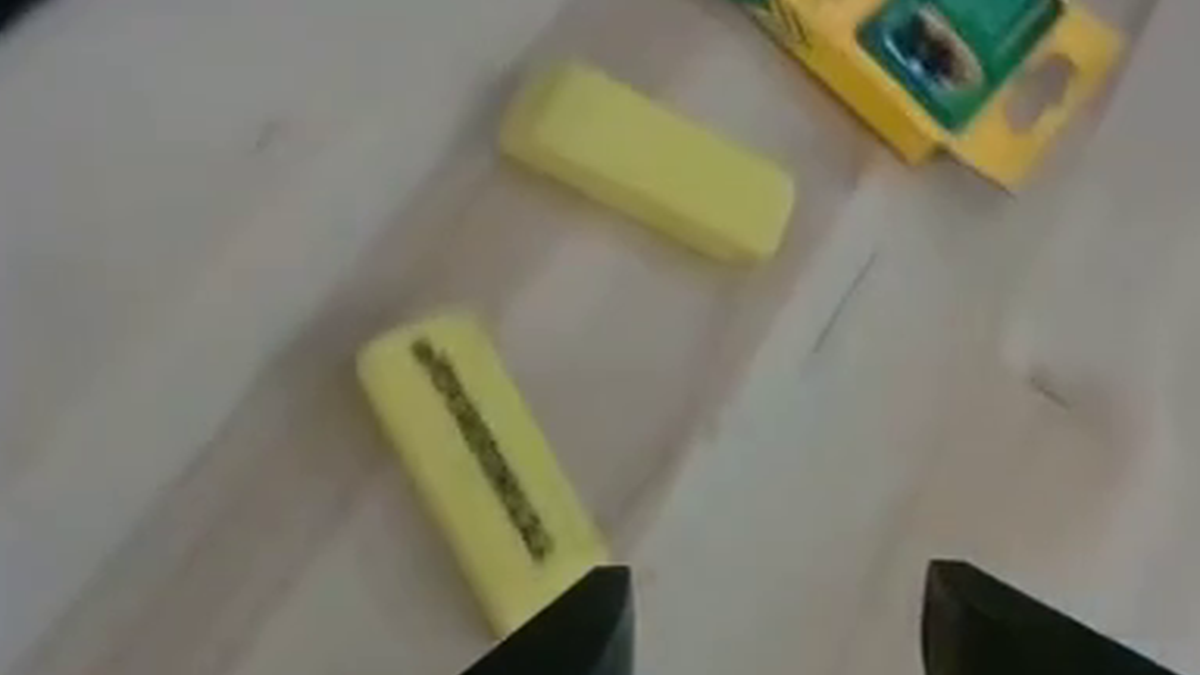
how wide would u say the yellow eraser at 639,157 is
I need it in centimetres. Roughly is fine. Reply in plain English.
Measured across, the yellow eraser at 639,157 comes to 2 cm.
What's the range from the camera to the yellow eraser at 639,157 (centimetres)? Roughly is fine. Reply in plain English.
The depth of the yellow eraser at 639,157 is 20 cm.
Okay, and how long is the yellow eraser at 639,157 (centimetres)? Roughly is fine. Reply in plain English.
The length of the yellow eraser at 639,157 is about 6 cm.
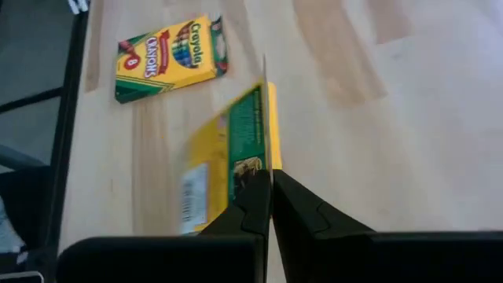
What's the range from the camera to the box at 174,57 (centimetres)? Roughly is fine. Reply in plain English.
The depth of the box at 174,57 is 24 cm.
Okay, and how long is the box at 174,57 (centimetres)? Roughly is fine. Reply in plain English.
The length of the box at 174,57 is about 11 cm.
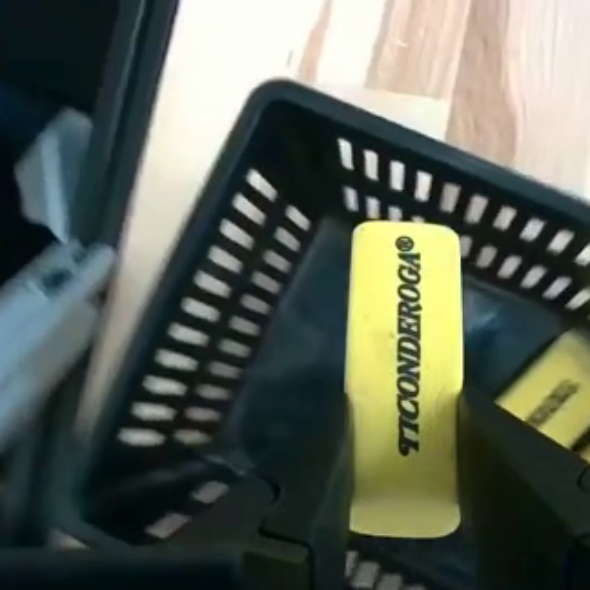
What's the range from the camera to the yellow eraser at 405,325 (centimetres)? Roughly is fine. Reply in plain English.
The depth of the yellow eraser at 405,325 is 11 cm.
